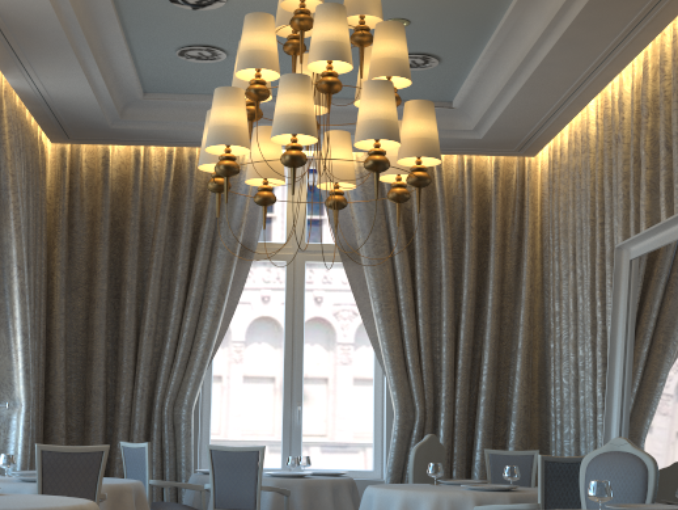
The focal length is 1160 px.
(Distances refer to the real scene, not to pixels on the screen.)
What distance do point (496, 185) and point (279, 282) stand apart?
7182 millimetres

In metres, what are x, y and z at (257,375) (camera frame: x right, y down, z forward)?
(-1.30, 1.90, 18.31)

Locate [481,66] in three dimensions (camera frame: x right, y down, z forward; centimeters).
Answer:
(119, -158, 976)

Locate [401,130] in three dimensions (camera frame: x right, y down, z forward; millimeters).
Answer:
(360, -724, 6764)

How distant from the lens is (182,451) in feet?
36.6

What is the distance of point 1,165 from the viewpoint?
32.4 ft

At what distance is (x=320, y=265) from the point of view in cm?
1865

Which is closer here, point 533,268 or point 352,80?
point 352,80

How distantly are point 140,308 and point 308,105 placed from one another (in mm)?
5933

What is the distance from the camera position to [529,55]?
900 centimetres

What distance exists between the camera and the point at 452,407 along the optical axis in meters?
11.5

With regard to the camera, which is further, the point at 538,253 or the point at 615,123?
the point at 538,253

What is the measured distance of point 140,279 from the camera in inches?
462

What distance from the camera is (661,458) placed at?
7445 mm

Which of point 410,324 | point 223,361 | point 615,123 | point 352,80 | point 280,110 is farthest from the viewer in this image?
point 223,361

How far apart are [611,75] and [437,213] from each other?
9.87ft

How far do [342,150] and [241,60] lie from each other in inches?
42.6

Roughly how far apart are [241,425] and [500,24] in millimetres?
10697

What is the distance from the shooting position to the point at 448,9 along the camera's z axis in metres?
8.60

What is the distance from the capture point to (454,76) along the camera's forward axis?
1021 cm

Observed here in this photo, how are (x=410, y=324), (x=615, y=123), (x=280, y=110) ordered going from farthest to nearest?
(x=410, y=324) > (x=615, y=123) > (x=280, y=110)

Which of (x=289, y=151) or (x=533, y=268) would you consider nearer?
(x=289, y=151)

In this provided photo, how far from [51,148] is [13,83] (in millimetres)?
2264
